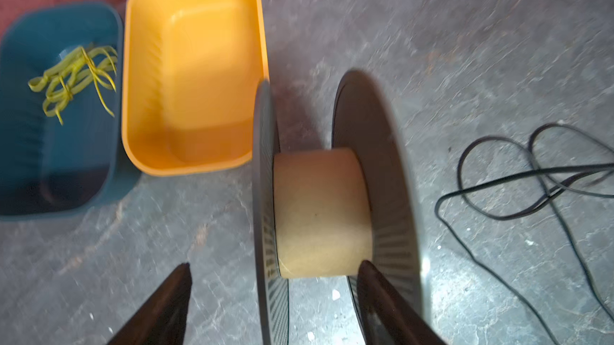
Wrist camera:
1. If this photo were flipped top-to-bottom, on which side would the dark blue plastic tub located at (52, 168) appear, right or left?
left
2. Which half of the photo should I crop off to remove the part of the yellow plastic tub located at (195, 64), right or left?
left
